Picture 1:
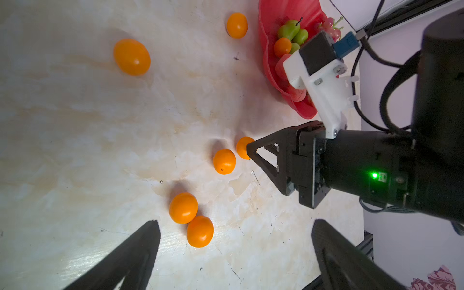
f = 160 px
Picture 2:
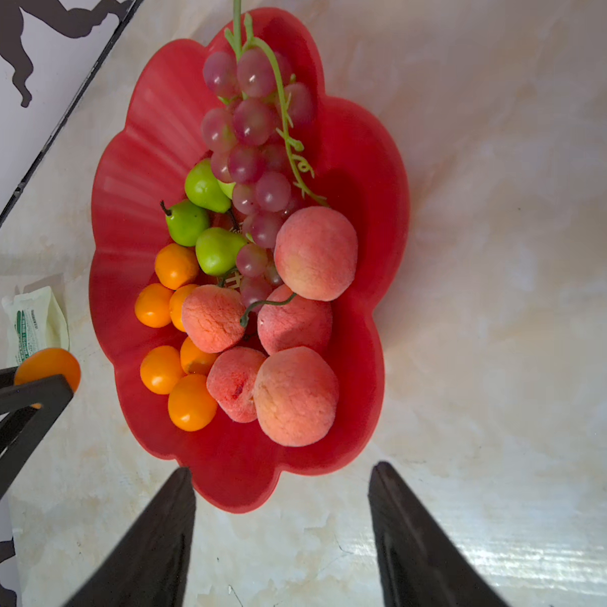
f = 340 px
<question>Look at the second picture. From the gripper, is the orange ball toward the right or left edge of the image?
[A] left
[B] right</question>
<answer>A</answer>
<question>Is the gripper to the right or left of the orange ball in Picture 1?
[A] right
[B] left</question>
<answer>A</answer>
